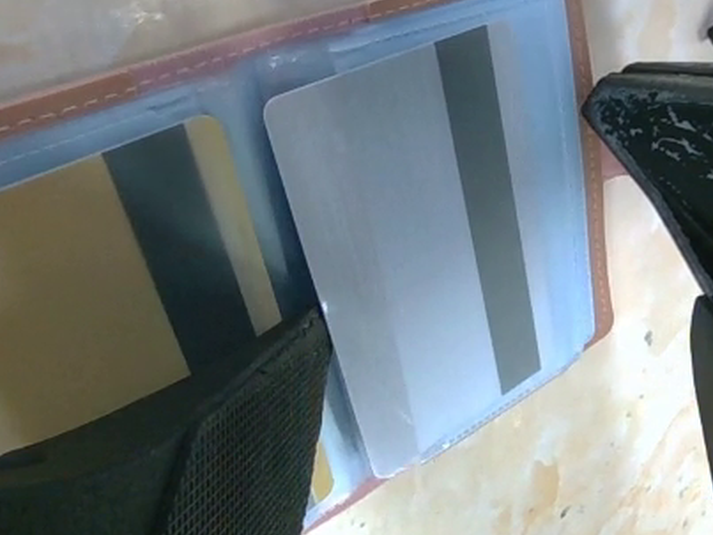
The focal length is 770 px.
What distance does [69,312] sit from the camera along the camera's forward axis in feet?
0.428

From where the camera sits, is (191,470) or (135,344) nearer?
(191,470)

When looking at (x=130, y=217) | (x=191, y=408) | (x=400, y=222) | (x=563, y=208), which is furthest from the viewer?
(x=563, y=208)

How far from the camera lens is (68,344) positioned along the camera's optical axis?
5.19 inches

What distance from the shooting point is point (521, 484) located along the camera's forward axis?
8.59 inches

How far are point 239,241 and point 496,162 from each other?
59 millimetres

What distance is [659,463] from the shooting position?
26.1 cm

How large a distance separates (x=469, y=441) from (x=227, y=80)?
0.113 meters

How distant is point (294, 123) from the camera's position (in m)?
0.138

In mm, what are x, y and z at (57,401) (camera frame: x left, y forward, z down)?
(46, 134, 21)

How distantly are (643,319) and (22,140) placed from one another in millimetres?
177

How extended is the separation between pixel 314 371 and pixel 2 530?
0.080 meters

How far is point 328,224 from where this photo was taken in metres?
0.148

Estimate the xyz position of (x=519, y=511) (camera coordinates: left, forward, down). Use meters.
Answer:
(-0.047, 0.221, 0.071)

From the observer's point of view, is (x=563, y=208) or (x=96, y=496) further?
(x=563, y=208)

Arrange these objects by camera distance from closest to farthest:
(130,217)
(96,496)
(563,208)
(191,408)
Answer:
(96,496) → (191,408) → (130,217) → (563,208)

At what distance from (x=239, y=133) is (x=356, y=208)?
27 mm

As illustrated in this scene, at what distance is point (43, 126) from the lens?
0.123 metres

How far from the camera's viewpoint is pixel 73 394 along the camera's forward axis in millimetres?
135

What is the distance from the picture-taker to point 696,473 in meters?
0.280

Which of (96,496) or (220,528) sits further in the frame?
(220,528)

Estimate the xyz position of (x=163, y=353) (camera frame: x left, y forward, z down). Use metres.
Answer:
(0.032, 0.140, 0.014)

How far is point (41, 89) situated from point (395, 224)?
66mm
